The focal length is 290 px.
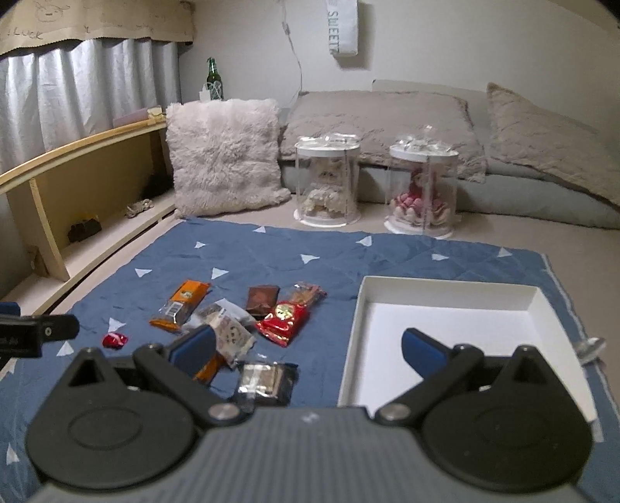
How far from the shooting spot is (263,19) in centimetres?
95.0

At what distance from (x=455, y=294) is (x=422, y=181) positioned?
397 mm

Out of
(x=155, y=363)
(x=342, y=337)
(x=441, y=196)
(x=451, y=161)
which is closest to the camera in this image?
(x=155, y=363)

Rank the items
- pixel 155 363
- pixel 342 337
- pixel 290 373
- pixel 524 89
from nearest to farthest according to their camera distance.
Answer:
pixel 155 363
pixel 290 373
pixel 342 337
pixel 524 89

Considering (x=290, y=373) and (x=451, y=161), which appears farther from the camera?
(x=451, y=161)

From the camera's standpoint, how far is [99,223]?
72.3 centimetres

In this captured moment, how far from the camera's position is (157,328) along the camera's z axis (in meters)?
0.420

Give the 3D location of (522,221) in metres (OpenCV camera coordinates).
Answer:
(0.703, -0.136, 0.759)

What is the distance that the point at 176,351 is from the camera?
0.093 metres

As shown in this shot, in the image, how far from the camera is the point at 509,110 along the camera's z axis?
2.597 ft

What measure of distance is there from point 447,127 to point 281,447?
1.050m

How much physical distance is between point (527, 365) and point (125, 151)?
1.173 m

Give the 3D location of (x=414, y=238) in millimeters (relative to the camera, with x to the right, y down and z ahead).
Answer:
(238, -56, 626)

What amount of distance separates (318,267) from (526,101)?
1.152 metres

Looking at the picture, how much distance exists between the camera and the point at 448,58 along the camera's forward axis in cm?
87.5

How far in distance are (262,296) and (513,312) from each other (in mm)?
450

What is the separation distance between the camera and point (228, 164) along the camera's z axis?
0.781 m

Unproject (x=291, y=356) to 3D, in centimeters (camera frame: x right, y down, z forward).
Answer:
(-2.6, 13.4, 39.4)

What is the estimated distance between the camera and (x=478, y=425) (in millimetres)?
46

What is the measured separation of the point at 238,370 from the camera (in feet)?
1.129

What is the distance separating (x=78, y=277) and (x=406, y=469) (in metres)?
0.742

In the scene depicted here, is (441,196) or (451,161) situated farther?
(441,196)

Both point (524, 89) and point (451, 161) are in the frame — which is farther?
point (524, 89)
